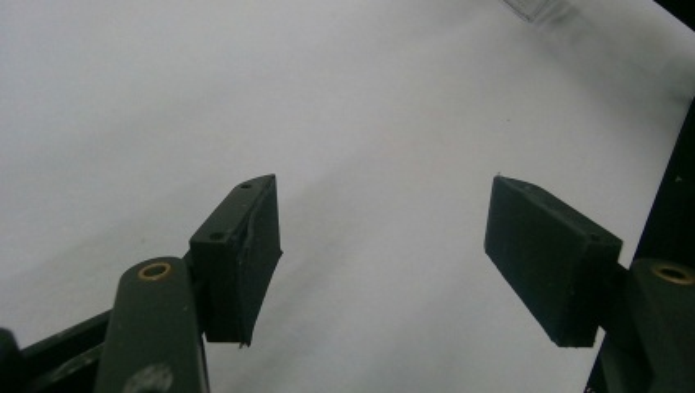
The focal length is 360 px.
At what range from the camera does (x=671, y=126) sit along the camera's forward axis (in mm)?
309

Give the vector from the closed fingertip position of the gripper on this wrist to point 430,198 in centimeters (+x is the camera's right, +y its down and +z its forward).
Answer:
(3.6, -0.1, 8.5)

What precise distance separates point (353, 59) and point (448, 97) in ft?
0.224

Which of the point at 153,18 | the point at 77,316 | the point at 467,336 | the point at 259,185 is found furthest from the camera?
the point at 153,18

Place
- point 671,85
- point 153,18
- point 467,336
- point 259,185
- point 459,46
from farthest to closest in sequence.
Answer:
point 671,85, point 459,46, point 153,18, point 467,336, point 259,185

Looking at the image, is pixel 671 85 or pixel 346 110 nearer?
pixel 346 110

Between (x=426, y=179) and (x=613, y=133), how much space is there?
18.7cm

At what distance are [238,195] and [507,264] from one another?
7.5 centimetres

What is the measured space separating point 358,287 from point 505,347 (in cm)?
7.8

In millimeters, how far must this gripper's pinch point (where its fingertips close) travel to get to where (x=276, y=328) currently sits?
72

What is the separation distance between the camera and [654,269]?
68mm

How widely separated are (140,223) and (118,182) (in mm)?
21

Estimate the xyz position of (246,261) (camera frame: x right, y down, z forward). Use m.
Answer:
(-0.023, 0.014, 0.079)

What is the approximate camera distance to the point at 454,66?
0.257 metres

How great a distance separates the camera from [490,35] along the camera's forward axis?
0.949 ft

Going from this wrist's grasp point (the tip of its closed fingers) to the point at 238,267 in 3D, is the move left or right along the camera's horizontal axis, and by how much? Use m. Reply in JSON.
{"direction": "left", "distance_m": 0.032}

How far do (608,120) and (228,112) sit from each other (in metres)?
0.291

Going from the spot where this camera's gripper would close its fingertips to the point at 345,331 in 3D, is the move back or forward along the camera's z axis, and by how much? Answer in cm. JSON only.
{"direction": "forward", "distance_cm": 4.0}

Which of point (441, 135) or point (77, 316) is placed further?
point (441, 135)

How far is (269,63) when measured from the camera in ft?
0.676

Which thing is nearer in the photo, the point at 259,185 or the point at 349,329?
the point at 259,185

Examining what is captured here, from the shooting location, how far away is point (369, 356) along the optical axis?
0.492ft

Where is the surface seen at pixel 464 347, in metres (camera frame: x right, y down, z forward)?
(0.054, 0.070, 0.164)

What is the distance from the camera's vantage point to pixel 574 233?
0.074 metres

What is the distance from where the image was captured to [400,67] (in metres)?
0.238

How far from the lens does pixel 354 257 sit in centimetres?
16.8

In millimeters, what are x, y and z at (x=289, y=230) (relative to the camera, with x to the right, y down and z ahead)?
(-27, 15, 165)
